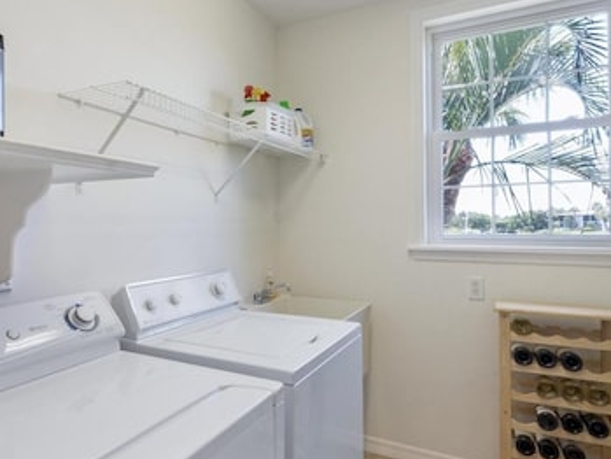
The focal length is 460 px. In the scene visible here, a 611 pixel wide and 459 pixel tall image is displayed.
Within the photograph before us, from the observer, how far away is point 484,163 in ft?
8.49

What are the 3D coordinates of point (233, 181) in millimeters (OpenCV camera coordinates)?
(-388, -248, 2418)

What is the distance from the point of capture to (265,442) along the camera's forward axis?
3.50ft

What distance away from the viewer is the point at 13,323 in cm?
111

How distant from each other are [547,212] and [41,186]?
2.29 meters

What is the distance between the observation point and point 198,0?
2.17 m

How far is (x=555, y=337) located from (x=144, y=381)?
1.77m

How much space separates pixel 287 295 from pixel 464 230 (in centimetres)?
104

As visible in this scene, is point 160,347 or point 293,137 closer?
point 160,347

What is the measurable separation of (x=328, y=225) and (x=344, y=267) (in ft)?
0.86

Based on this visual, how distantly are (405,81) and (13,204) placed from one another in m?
2.07

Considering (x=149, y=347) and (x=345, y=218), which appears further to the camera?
(x=345, y=218)

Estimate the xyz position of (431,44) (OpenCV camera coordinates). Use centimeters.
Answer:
(67, -101, 269)

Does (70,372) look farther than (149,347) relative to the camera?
No

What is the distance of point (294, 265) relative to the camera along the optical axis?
2.83 m

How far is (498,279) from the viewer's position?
95.1 inches

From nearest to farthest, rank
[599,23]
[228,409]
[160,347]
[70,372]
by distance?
1. [228,409]
2. [70,372]
3. [160,347]
4. [599,23]

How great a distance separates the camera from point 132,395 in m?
1.06

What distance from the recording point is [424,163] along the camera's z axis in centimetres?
258

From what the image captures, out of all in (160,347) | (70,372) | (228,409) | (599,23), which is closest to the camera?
(228,409)

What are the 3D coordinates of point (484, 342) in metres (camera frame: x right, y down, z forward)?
(0.87, 0.57, 2.42)

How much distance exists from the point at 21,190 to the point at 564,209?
7.77 ft

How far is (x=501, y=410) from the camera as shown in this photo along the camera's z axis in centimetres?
218
